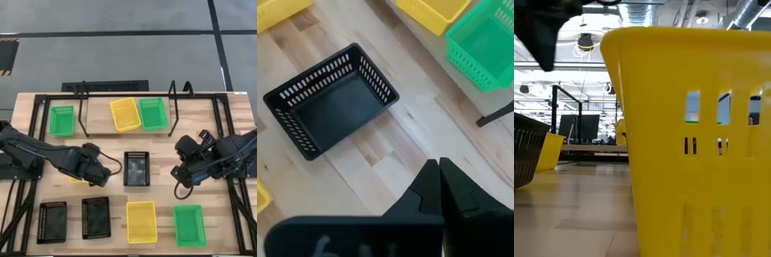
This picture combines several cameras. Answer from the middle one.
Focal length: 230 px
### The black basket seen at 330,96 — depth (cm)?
Roughly 37.8cm.

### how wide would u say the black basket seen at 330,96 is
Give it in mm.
Roughly 155mm.

